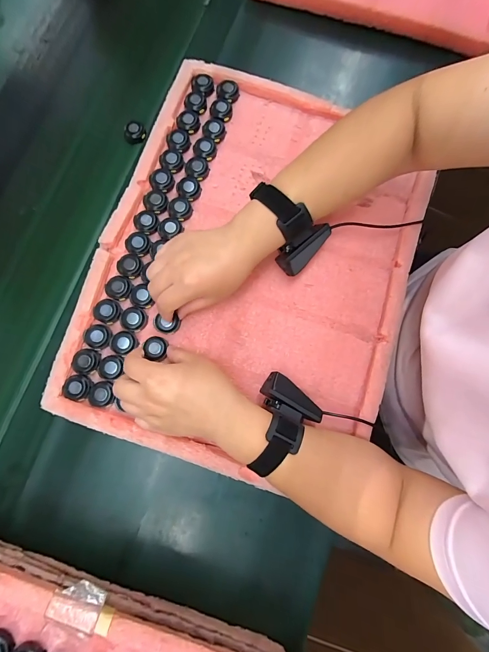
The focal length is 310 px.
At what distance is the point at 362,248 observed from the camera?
1.336ft

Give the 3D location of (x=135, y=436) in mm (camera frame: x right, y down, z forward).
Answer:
(-123, 124, 349)

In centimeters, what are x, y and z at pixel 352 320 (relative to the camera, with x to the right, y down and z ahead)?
(13.6, -0.7, 39.1)

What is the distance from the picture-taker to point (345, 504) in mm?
298

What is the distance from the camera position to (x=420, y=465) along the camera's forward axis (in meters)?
0.43

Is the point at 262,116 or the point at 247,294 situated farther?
the point at 262,116

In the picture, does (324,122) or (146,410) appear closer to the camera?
(146,410)

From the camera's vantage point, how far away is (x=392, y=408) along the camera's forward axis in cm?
42.5

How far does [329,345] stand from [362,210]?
0.19 m

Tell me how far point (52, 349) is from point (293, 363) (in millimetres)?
298

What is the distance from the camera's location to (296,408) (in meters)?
0.33

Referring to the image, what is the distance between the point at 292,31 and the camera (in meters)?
0.49

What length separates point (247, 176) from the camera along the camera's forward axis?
1.384ft

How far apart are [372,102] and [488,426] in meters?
0.32

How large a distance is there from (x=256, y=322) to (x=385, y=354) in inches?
6.24

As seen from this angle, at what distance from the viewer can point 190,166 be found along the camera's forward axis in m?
0.41

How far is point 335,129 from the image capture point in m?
0.32

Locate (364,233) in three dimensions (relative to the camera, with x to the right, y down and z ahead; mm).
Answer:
(157, -121, 407)

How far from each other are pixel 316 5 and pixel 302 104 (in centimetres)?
18.4

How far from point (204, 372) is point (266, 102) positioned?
0.39 metres

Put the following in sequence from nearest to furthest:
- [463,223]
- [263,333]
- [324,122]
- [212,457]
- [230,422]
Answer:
[230,422] < [212,457] < [263,333] < [324,122] < [463,223]

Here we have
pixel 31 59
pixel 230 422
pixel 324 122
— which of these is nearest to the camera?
pixel 230 422

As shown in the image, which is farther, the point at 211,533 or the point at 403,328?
the point at 403,328
